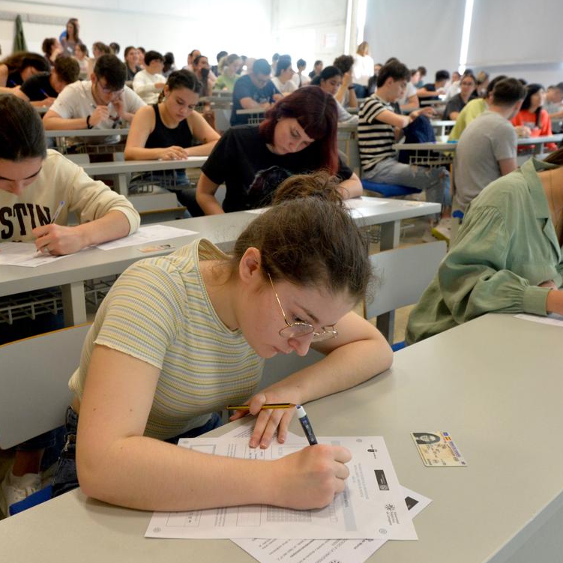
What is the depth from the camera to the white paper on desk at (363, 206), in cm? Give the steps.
Opposite edges: (348, 210), (386, 201)
Real size parallel to the image plane ≈ 15.5 cm
Size in the image = √((386 - 348)² + (210 - 201)²) = 39 px
Focal length ≈ 550 px
Depth = focal length × real size / size in the image = 550 × 15.5 / 39 = 218.6 cm
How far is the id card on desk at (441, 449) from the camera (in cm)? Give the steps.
Opposite edges: (411, 434), (465, 465)
Real size parallel to the image plane ≈ 8.6 cm
Size in the image = √((465 - 411)² + (465 - 434)²) = 62 px
Depth = focal length × real size / size in the image = 550 × 8.6 / 62 = 76.3 cm
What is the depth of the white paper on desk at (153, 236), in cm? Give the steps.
Opposite edges: (97, 248), (191, 230)
Real size parallel to the image plane ≈ 29.3 cm
Size in the image = √((191 - 97)² + (248 - 230)²) = 96 px
Depth = focal length × real size / size in the image = 550 × 29.3 / 96 = 167.9 cm
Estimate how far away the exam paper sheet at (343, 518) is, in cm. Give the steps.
Opposite edges: (145, 531), (417, 535)
Real size parallel to the image plane ≈ 31.2 cm
Size in the image = √((417 - 145)² + (535 - 531)²) = 272 px
Depth = focal length × real size / size in the image = 550 × 31.2 / 272 = 63.1 cm
